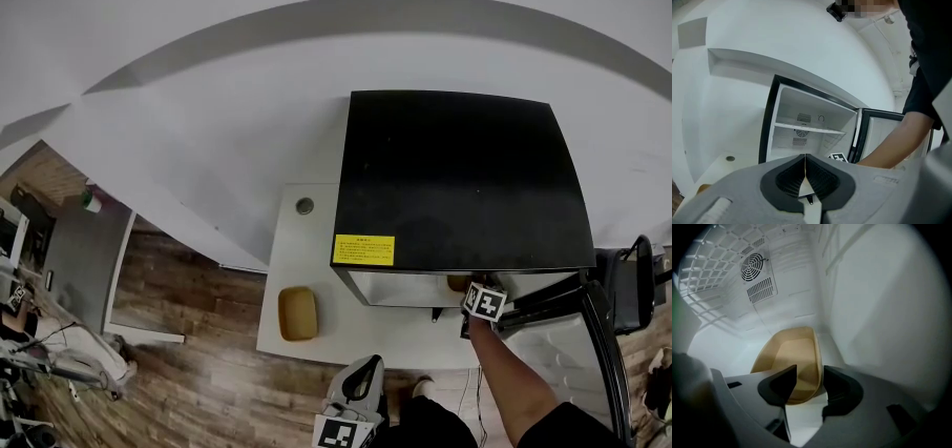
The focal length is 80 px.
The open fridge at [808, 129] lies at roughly 11.2 in from the camera.
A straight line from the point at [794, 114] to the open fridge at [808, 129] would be 7.0 in long.
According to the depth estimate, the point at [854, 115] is 14.9 in from the camera.
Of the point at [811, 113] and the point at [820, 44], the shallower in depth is the point at [811, 113].
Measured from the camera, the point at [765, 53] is 14.9 in away.
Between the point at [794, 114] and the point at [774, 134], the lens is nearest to the point at [774, 134].
